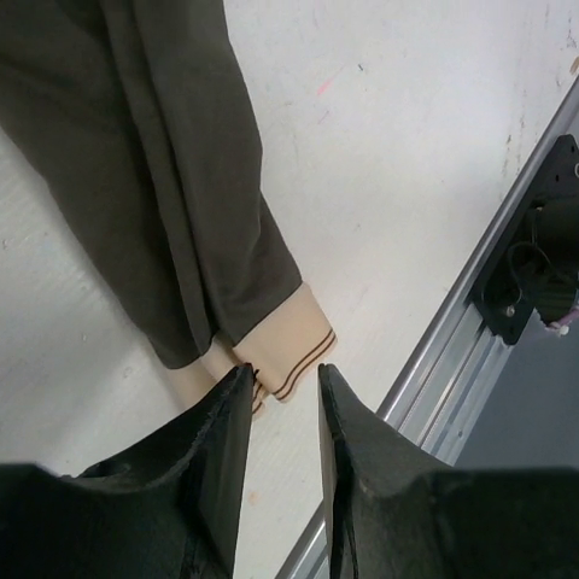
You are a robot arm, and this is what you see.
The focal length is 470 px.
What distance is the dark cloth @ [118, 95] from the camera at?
It's 18.4 cm away.
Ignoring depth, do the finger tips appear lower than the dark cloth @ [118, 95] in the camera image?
Yes.
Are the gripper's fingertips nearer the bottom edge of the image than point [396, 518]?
No.
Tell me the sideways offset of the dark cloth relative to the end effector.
Close to 6.8 cm to the left.
